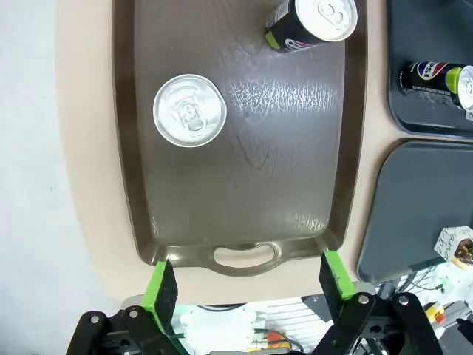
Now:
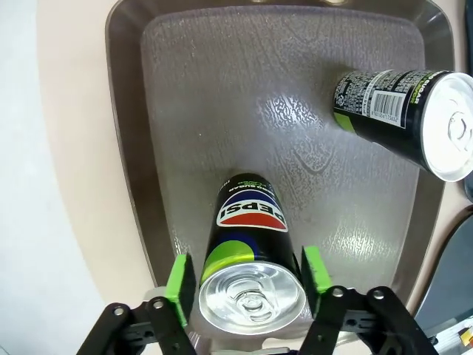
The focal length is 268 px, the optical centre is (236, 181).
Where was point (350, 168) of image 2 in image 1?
[281, 81]
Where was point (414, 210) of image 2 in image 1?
[343, 126]
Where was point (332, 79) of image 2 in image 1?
[265, 15]
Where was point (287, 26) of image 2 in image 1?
out of view
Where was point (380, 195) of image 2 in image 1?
[308, 107]
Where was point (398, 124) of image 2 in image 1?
[287, 12]
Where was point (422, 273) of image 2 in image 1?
[363, 196]
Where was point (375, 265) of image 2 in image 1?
[312, 175]
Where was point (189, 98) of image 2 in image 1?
[162, 25]
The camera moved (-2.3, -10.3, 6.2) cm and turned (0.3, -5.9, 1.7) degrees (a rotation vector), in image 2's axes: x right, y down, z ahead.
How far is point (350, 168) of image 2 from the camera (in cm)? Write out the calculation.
Match in image 1: (281, 81)
Lens distortion: too large to triangulate
Depth ≈ 22.1 cm
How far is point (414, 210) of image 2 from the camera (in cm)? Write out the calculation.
Match in image 1: (343, 126)
Lens distortion: too large to triangulate
Depth ≈ 23.9 cm
